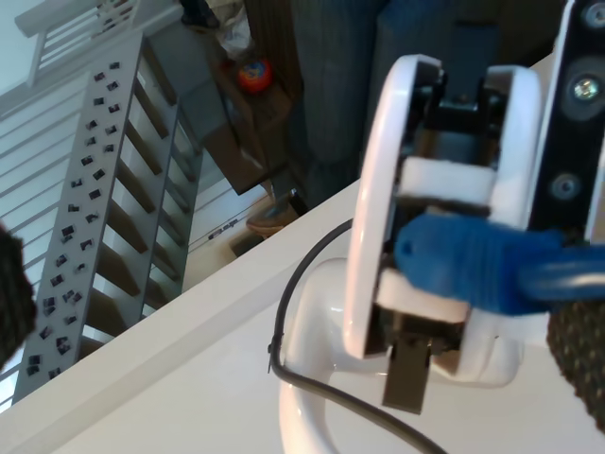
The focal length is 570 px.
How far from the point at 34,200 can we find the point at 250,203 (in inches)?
63.64

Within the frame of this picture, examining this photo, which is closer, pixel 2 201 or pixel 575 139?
pixel 575 139

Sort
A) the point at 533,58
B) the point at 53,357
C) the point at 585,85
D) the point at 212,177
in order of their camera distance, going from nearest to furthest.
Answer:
the point at 585,85, the point at 533,58, the point at 53,357, the point at 212,177

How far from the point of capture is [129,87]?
10.928 ft

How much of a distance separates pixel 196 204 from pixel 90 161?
1351 millimetres

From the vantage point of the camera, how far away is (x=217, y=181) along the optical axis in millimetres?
4542

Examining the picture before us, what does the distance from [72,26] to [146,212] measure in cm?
119.1

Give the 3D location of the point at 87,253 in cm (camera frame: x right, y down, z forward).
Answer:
(-118.5, 14.9, 309.3)

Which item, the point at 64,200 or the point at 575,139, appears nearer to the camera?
the point at 575,139

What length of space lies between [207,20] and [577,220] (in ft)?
11.277

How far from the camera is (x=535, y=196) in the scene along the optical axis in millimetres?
150

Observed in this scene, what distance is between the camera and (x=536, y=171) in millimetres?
148

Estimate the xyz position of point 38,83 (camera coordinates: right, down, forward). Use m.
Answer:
(-1.457, -0.760, 3.118)

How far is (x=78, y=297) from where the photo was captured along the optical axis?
292.7 centimetres

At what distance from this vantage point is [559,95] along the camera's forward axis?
14.4 cm

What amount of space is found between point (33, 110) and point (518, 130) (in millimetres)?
3557

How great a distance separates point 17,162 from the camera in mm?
3394

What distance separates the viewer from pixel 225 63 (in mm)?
3719

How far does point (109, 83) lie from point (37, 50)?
1.395 ft

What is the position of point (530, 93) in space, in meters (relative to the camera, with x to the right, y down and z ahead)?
(0.056, -0.033, 0.146)

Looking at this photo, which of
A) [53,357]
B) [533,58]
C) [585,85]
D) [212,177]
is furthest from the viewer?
[212,177]

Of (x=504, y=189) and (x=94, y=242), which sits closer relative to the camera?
(x=504, y=189)

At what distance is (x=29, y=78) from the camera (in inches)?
119.58
